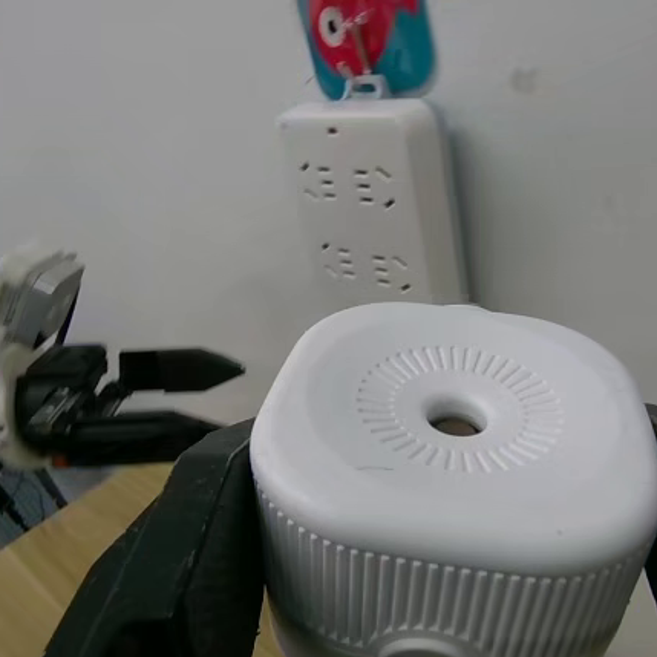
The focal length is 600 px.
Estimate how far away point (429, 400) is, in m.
0.091
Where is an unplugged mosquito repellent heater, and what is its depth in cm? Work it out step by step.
Location: (458, 467)
Opposite edges: (255, 477), (645, 555)
Apparent size = √((645 - 255)² + (555 - 477)²) = 398 px
Actual size ≈ 4.7 cm
Distance from the camera = focal length · actual size / apparent size = 600 · 4.7 / 398 = 7.1 cm
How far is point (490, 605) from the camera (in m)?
0.067
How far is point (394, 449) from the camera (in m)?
0.077
